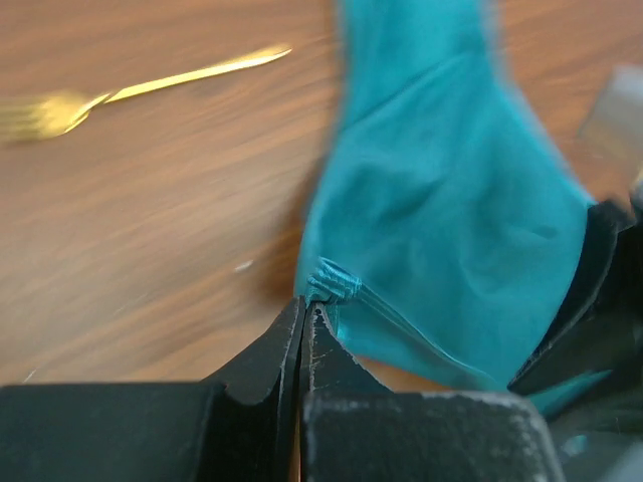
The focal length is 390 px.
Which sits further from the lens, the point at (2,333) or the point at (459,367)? The point at (459,367)
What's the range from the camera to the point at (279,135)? 0.314 m
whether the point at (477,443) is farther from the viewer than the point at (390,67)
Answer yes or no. No
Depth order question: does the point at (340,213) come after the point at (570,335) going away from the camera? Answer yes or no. Yes
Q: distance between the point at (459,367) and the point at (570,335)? 0.139 m
